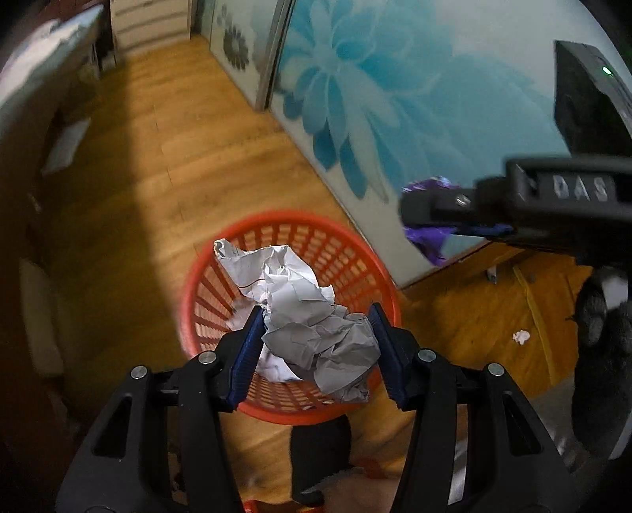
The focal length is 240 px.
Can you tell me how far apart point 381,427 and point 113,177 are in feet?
3.26

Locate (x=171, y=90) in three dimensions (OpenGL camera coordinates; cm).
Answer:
(-58.7, 66.1, -69.4)

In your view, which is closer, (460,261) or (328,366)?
(328,366)

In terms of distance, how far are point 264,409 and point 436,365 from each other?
23.7cm

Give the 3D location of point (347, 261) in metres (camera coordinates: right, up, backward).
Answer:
(0.047, -0.012, -0.373)

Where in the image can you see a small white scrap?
[521,336]

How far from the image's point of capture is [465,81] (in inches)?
9.53

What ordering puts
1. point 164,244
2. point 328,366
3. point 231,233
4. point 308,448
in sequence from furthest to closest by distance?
point 164,244 → point 308,448 → point 231,233 → point 328,366

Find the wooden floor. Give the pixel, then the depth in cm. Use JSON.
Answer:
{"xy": [205, 158], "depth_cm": 61.4}

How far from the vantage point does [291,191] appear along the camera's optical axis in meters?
0.65

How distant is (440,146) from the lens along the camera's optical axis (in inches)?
13.51

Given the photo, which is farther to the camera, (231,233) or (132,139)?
(132,139)

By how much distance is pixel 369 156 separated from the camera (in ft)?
1.62

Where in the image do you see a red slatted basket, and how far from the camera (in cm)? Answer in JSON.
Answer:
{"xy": [356, 253], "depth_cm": 34.7}

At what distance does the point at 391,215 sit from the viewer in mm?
518

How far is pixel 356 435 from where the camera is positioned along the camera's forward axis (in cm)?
44.6

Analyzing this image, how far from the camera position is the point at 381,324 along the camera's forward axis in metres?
0.10

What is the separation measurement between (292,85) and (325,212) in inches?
15.43

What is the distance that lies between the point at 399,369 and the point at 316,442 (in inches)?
17.18

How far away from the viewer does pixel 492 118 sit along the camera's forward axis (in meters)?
0.24
